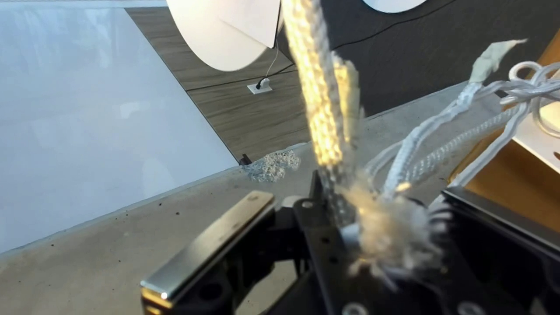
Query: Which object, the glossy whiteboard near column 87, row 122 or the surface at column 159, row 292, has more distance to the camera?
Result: The glossy whiteboard near column 87, row 122.
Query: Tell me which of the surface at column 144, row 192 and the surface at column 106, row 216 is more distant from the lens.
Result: The surface at column 144, row 192.
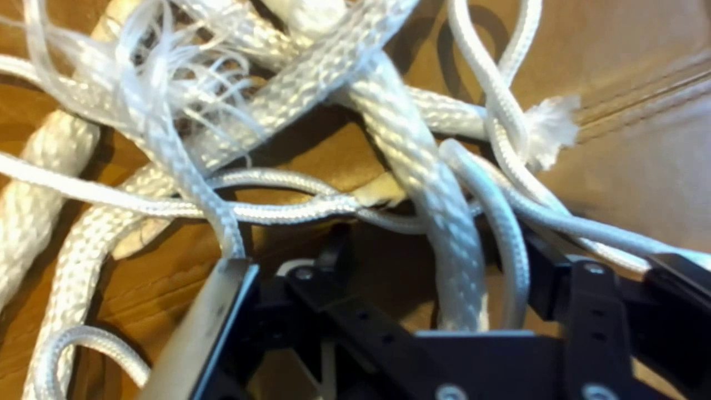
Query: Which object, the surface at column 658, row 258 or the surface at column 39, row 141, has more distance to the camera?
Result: The surface at column 39, row 141.
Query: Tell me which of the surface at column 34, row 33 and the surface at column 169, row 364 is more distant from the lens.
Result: The surface at column 34, row 33.
